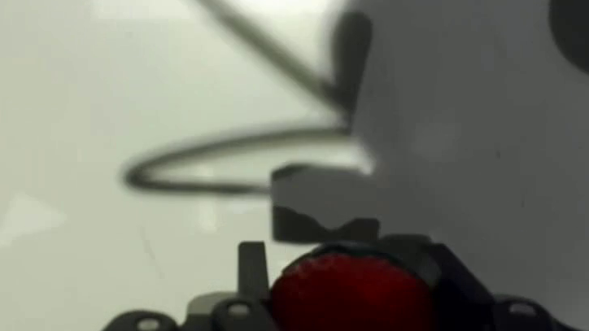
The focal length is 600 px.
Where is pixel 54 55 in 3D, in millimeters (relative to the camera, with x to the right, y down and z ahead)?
(-81, -37, 197)

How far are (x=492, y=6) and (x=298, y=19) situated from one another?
0.054 metres

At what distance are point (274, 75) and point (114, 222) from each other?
0.278 ft

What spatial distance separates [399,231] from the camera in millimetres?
207

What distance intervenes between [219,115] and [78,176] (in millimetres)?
61

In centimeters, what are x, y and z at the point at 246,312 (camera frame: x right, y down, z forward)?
(-1.0, 3.1, 12.2)

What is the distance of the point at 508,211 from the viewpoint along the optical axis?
199mm

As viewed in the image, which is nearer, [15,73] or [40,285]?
[15,73]

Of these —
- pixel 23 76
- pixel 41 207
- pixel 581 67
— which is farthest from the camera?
pixel 41 207

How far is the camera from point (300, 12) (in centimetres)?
18.2

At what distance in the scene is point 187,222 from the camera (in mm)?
216

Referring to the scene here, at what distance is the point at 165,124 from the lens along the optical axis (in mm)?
202

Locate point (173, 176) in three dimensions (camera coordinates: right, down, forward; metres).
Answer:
(-0.043, 0.004, 0.209)

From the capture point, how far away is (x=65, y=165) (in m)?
0.213

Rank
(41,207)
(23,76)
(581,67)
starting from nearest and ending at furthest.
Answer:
1. (581,67)
2. (23,76)
3. (41,207)

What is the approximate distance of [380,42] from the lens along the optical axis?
0.600ft

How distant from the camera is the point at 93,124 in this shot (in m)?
0.205

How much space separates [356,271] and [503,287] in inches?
3.48

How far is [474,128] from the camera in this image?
7.47 inches

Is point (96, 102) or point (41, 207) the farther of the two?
point (41, 207)

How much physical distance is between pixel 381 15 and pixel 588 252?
0.102 meters

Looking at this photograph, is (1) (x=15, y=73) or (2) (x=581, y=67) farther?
(1) (x=15, y=73)

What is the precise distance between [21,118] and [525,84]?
0.167m
